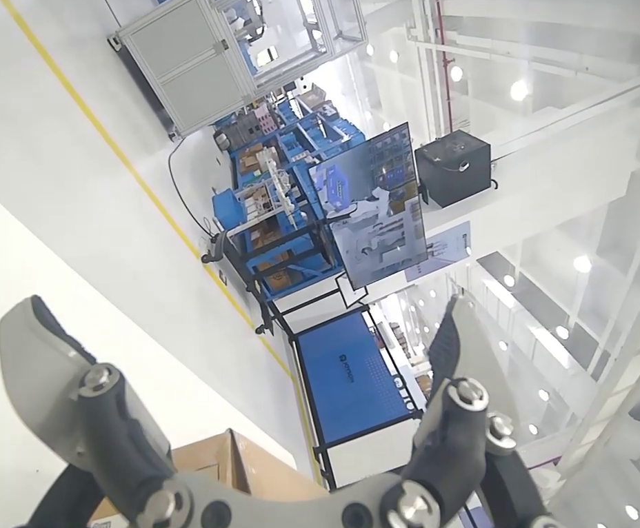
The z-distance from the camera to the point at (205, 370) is 1880mm.
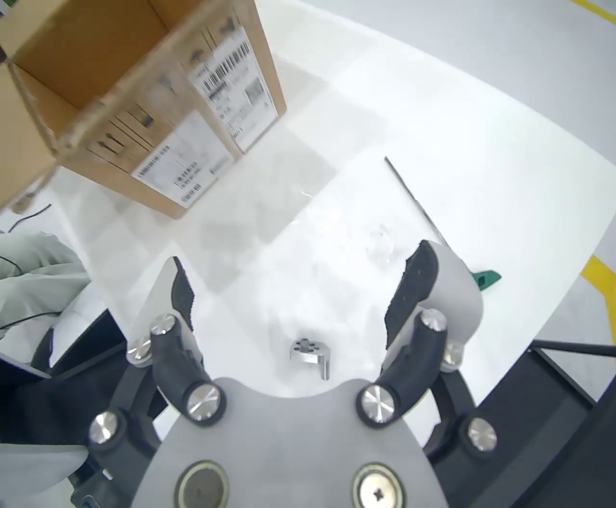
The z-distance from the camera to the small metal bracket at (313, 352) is 243mm.
